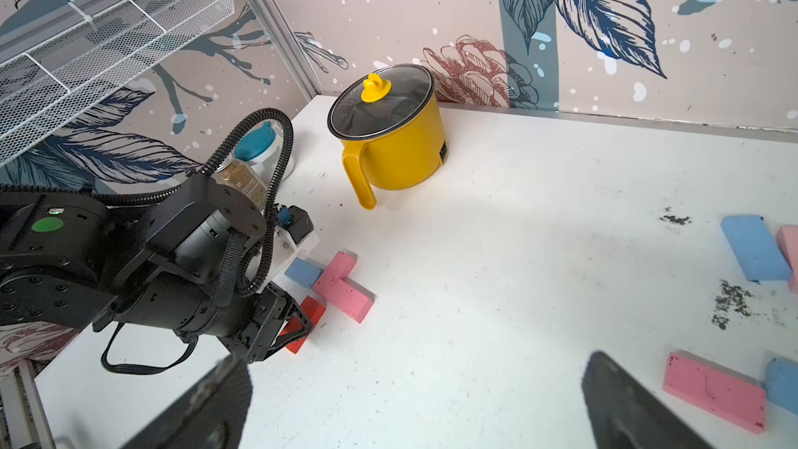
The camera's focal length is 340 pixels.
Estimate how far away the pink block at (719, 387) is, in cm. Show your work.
Real span ≈ 3.2 cm
Edges: (708, 411), (726, 373)
Span in the image = √((726 − 708)² + (411 − 373)²) = 42 px
Distance from the camera = focal length × real span ÷ span in the image = 340 × 3.2 ÷ 42 = 25.9 cm
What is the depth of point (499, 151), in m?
0.54
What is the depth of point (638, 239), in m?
0.38
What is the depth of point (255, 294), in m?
0.35
